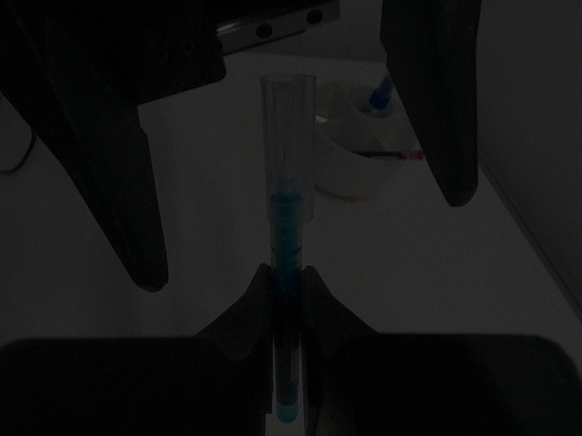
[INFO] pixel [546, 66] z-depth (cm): 56.4
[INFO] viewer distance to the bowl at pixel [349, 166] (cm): 43.4
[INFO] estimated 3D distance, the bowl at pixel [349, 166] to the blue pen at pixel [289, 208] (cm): 34.3
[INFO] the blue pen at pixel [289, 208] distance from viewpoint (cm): 10.4
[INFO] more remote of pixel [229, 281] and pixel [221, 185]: pixel [221, 185]
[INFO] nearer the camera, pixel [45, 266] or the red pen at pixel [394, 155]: pixel [45, 266]
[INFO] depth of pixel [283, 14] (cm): 13.4
